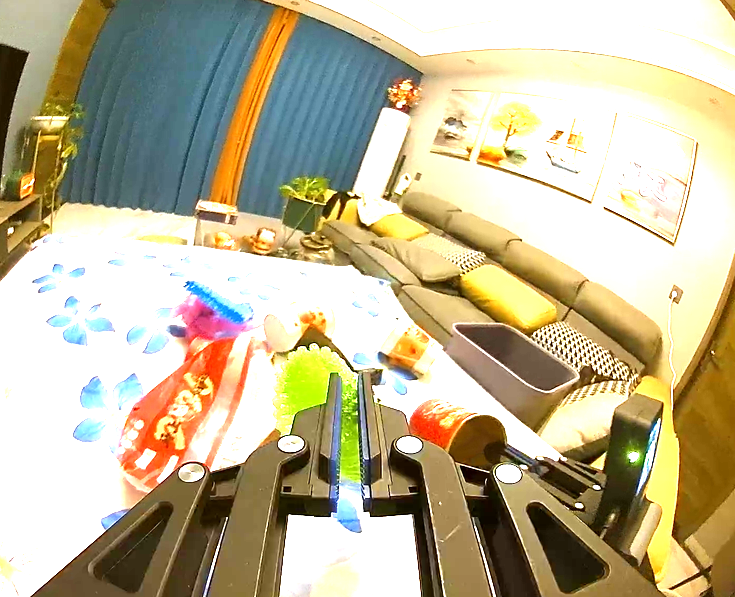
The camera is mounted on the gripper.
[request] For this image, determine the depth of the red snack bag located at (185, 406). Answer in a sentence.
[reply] In camera coordinates, the red snack bag located at (185, 406) has a depth of 0.21 metres.
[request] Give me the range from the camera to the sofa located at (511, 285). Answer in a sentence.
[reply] From the viewpoint of this photo, the sofa located at (511, 285) is 1.90 metres away.
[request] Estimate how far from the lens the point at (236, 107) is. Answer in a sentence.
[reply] Relative to the camera, the point at (236, 107) sits at a depth of 2.58 metres.
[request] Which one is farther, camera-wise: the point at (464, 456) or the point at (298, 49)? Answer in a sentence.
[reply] Of the point at (464, 456) and the point at (298, 49), the one farther from the camera is the point at (298, 49).
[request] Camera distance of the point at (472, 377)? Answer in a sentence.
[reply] From the lens, the point at (472, 377) is about 0.54 metres away.
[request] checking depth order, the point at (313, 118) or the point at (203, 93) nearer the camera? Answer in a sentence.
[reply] Weighing the point at (313, 118) against the point at (203, 93) for camera distance, the nearer is the point at (203, 93).
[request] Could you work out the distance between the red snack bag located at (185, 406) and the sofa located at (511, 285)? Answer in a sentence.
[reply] The real-world distance between the red snack bag located at (185, 406) and the sofa located at (511, 285) is approximately 2.00 metres.
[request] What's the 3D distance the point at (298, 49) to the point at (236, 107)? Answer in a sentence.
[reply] Between the point at (298, 49) and the point at (236, 107), the distance is 0.92 metres.
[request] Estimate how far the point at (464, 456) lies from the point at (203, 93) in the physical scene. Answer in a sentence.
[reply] The point at (203, 93) and the point at (464, 456) sit about 3.39 metres from each other.
